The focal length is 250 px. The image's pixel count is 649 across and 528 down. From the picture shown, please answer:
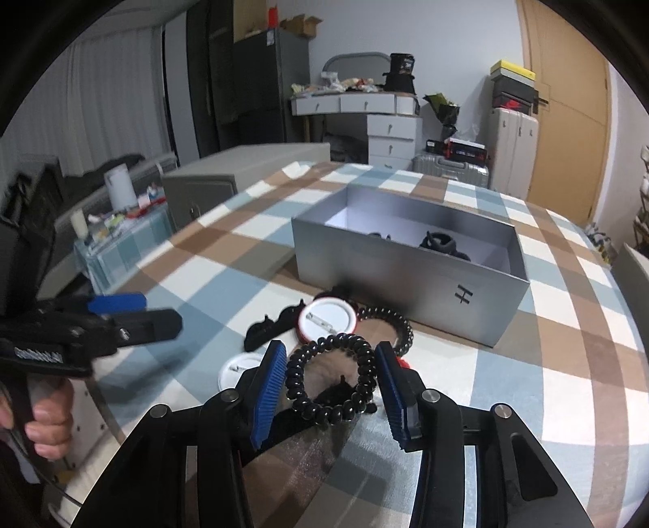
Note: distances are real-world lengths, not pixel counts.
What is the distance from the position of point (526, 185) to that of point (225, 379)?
71.65 inches

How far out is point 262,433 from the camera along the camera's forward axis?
6.7 centimetres

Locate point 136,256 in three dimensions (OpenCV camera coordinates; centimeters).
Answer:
(-66.4, -8.7, 65.9)

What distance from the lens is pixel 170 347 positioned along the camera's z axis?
172 mm

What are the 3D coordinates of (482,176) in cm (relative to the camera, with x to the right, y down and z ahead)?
(85.1, -59.7, 114.2)

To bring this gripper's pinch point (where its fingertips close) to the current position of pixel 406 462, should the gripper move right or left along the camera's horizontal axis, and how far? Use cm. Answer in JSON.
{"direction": "right", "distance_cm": 4.0}

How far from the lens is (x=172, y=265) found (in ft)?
0.884

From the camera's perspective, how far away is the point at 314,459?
11.2 cm

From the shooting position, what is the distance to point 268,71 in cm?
141.6

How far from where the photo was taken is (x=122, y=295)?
16.3 centimetres

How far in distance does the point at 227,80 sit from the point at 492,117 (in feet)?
7.461

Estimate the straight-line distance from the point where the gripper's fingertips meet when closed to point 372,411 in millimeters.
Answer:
45

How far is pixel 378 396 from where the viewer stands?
0.463 ft

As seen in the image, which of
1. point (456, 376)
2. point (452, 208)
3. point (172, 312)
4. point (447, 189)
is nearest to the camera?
point (172, 312)

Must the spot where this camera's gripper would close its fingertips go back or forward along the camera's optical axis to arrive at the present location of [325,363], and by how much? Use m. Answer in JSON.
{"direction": "forward", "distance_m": 0.034}

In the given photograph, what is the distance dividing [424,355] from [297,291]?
12.2cm

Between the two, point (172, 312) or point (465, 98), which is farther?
point (465, 98)

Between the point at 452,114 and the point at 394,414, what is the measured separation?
199.6 cm

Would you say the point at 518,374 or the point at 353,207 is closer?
the point at 518,374

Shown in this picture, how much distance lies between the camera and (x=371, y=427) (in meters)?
0.127

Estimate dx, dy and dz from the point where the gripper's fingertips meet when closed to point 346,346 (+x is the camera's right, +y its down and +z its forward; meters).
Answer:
(0.007, -0.001, 0.008)

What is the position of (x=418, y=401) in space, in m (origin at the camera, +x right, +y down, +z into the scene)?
(0.029, 0.039, 0.073)

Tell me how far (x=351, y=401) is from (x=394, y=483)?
0.188 ft

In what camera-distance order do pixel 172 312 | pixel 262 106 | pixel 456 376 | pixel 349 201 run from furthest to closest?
pixel 262 106, pixel 349 201, pixel 456 376, pixel 172 312

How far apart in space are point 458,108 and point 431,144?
49.6cm

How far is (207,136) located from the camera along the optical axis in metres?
2.140
